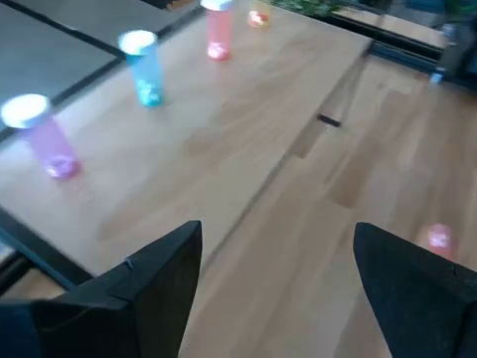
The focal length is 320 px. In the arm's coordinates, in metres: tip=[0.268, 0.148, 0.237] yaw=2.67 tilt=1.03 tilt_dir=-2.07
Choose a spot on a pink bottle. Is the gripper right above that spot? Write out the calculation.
Pink bottle: at (27, 109)
Going straight down, the gripper lands at: (265, 323)
Error right in the image: about -0.153 m
Error up in the image: about 0.107 m
Image right, in the arm's axes = (cos(yaw), sin(yaw)) = (cos(2.67), sin(2.67)) = (-0.891, 0.454)
Image up, in the arm's axes = (-sin(yaw), cos(yaw)) = (-0.454, -0.891)
Move = error right * image right + error up * image up = -0.153 * (-0.891, 0.454) + 0.107 * (-0.454, -0.891) = (0.088, -0.165) m
Target = tip + move = (0.268, 0.148) + (0.088, -0.165) = (0.356, -0.017) m
Length of the move = sqrt(0.088^2 + (-0.165)^2) = 0.187 m
Lined up (within 0.02 m)? 0.187 >= 0.02, so no
